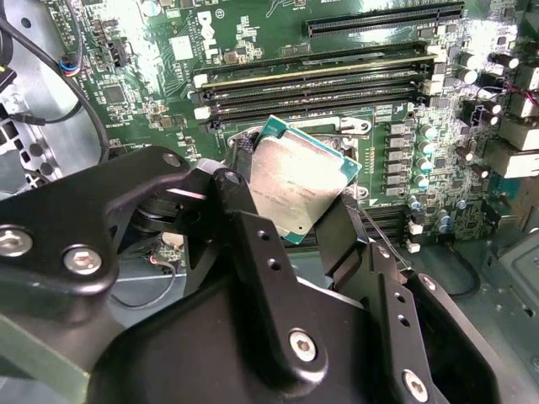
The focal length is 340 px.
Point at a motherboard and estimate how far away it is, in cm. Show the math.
Location: (397, 82)
Edges: (105, 124), (531, 124)
Span in pixels = 531 - 105 = 426 px
Physical span ≈ 28.8 cm
Distance = focal length * physical span / span in pixels = 340 * 28.8 / 426 = 23.0 cm
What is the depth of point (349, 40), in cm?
20.6
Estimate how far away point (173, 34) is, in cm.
20.5
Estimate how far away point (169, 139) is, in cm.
24.3
